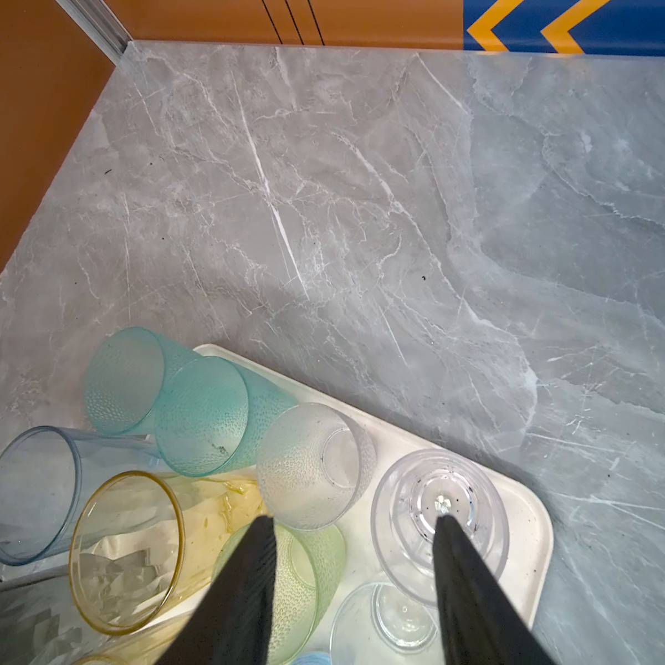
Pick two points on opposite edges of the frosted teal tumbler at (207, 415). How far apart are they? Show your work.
Physical size ≈ 8.4 cm
Endpoints: (165, 386), (257, 450)
Size in pixels = √((257 − 165)² + (450 − 386)²) = 112 px
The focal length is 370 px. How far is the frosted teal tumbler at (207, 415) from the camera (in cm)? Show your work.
Depth = focal length × physical size / size in pixels = 370 × 8.4 / 112 = 27.8 cm
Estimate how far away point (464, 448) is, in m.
0.324
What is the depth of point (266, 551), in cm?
8.6
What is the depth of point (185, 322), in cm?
44.2
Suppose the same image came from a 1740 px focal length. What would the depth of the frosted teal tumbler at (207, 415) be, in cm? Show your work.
Depth = focal length × physical size / size in pixels = 1740 × 8.4 / 112 = 130.5 cm
